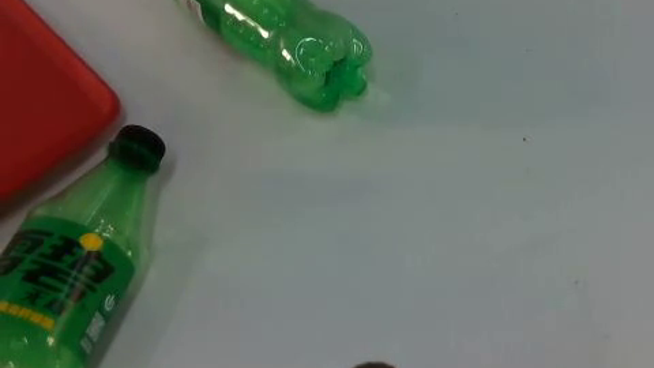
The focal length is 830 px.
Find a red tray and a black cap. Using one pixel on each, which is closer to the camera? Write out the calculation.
Red tray: at (56, 102), depth ≈ 56.9 cm
Black cap: at (138, 146), depth ≈ 49.3 cm
Comparison: 49.3 < 56.9
Answer: black cap
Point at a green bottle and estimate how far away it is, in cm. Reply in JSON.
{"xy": [316, 52], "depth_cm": 52.2}
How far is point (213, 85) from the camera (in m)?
0.578
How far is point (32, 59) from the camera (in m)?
0.598
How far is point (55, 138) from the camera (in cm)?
54.9
